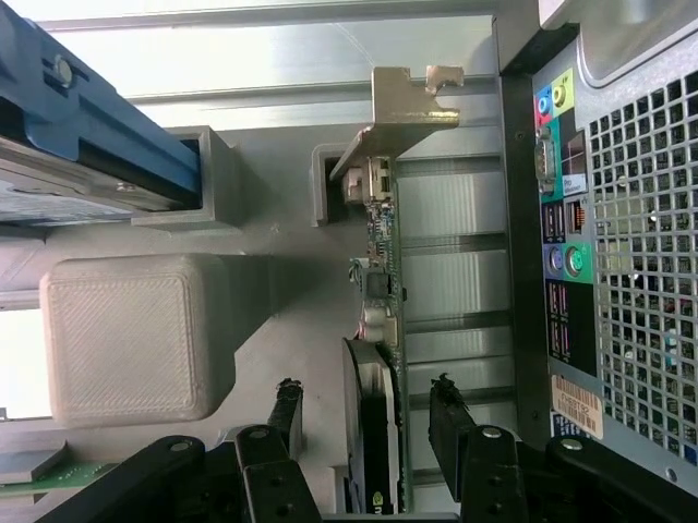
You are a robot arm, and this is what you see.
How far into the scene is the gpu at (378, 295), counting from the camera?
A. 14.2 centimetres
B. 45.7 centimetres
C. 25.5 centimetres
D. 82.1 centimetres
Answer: A.
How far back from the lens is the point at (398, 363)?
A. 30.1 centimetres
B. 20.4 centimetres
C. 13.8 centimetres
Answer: C.
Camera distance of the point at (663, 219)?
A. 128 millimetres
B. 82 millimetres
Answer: A.
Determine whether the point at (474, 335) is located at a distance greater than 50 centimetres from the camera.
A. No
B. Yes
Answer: A.
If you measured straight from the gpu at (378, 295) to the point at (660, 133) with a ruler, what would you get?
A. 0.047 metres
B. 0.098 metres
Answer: B.
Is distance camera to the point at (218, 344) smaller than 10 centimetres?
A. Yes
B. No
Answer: A.
